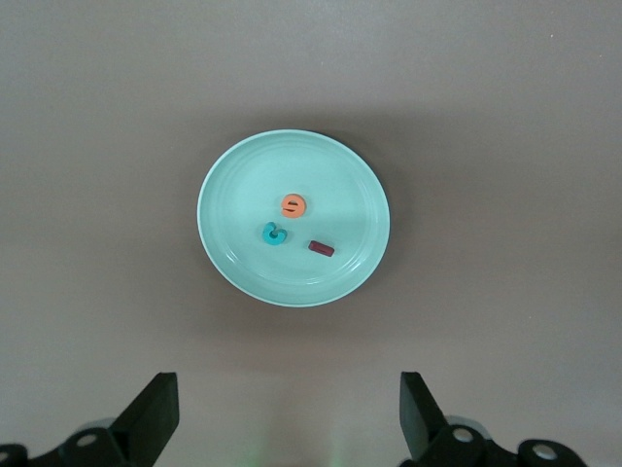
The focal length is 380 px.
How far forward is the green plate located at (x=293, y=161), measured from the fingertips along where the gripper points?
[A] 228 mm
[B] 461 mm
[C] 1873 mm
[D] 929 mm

A

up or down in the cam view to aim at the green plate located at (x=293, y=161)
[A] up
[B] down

A

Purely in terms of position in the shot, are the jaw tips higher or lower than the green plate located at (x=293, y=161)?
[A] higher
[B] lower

B

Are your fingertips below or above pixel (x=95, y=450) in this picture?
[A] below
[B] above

B

